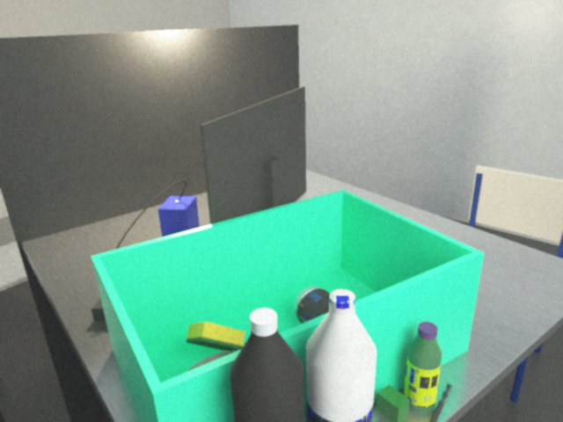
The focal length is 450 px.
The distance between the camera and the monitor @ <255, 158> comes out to 111.0 cm.
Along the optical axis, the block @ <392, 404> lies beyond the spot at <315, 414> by 15.1 cm.
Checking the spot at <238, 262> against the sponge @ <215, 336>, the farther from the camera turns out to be the spot at <238, 262>.
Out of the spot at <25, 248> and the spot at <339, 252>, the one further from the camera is the spot at <25, 248>.
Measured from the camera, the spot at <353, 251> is 111.9 cm away.
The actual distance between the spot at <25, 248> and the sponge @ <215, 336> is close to 86.2 cm.
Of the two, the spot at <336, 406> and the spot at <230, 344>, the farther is the spot at <230, 344>.
